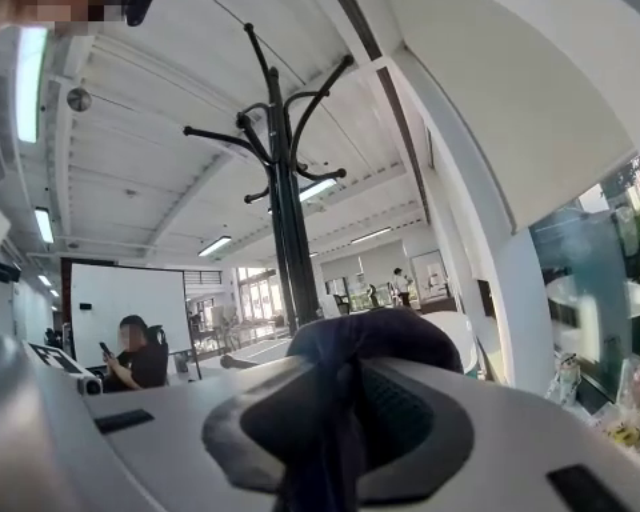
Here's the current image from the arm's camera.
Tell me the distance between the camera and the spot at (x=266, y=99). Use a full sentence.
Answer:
The image puts the spot at (x=266, y=99) at a depth of 1.61 meters.
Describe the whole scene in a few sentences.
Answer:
A bright, open indoor space with a white ceiling and strip lights is seen from a low, wide-angle view. A black coat rack rises in the middle behind a dark piece of fabric, and a person in dark clothes sits on the left near a whiteboard, holding a phone. Large windows line the right side, with a pale blind partly lowered.
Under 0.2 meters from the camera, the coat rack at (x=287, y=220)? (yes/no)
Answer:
no
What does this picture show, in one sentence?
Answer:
It shows an office-like room with a black coat stand in the centre, a seated person by a whiteboard on the left and windows on the right.
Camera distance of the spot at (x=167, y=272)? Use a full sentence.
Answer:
From the viewpoint of this photo, the spot at (x=167, y=272) is 2.00 meters away.
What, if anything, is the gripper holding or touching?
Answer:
It appears to be holding or touching a piece of dark navy fabric.
